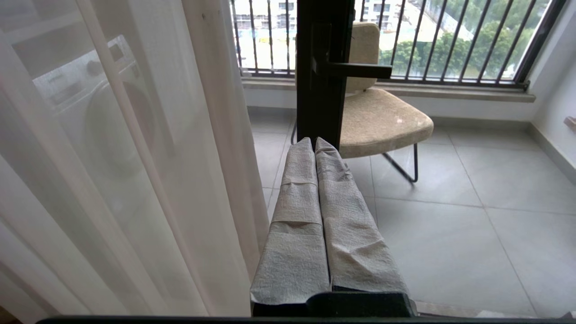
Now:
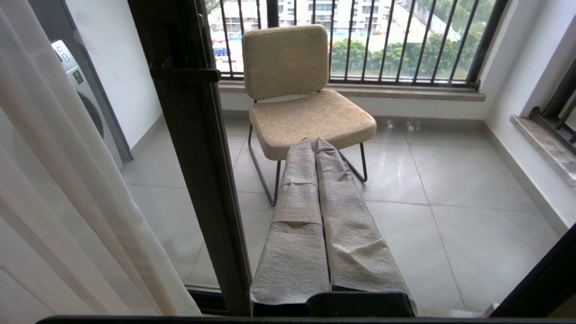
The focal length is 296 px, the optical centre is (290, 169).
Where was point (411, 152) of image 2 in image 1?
[457, 153]
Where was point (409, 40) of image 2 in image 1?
[458, 39]
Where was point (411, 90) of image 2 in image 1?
[457, 90]
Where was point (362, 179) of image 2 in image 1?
[412, 179]
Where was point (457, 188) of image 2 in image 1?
[510, 191]
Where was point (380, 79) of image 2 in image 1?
[425, 78]
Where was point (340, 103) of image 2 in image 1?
[392, 102]
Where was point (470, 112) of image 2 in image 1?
[516, 114]
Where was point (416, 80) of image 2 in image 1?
[461, 80]
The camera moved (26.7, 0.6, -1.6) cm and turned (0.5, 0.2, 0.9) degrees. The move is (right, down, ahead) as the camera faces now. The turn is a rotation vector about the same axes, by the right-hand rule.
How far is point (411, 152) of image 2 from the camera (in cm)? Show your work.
Same point in image 1: (457, 153)
Lens distortion: small
Corrected for the turn = (457, 153) rotated by (-0.5, -0.2, -0.9) degrees = (455, 153)
Shift in x = 455 - 411 = 44 px
Pixels from centre = 455 - 290 = 165 px
Depth = (focal length × move right - pixels from centre × move ahead) / shift = (296 × 26.7 - 165 × (-1.6)) / 44 = (7903.2 - (-264)) / 44 = 8167.2 / 44 = 185.6 cm
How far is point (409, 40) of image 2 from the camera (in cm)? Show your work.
Same point in image 1: (458, 39)
Lens distortion: small
Corrected for the turn = (458, 39) rotated by (-0.5, -0.2, -0.9) degrees = (454, 40)
Shift in x = 454 - 409 = 45 px
Pixels from centre = 454 - 290 = 164 px
Depth = (focal length × move right - pixels from centre × move ahead) / shift = (296 × 26.7 - 164 × (-1.6)) / 45 = (7903.2 - (-262.4)) / 45 = 8165.6 / 45 = 181.5 cm
